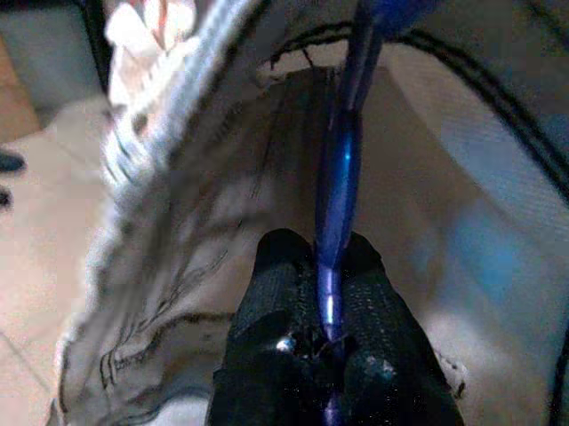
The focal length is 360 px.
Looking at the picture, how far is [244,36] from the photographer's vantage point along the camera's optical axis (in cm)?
5.9

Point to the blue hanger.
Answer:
(340, 168)

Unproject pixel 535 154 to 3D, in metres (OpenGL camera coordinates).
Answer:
(0.058, 0.013, -0.083)

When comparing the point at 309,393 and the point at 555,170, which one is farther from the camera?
the point at 555,170

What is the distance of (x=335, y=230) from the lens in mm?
68

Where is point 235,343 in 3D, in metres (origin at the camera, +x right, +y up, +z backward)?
(-0.009, -0.023, -0.062)

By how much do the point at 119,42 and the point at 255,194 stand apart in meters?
0.434

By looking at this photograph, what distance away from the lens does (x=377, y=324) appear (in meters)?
0.061

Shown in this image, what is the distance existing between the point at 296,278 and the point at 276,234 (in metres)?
0.016

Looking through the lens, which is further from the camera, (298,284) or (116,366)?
(116,366)

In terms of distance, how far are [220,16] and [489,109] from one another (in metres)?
0.064

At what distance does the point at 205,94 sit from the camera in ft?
0.202

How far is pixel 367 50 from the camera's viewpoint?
0.061 metres

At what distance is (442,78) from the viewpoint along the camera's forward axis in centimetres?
8.5

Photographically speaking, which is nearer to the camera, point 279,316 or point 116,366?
point 279,316

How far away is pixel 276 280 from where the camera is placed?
0.069m

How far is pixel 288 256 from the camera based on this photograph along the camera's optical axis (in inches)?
2.88
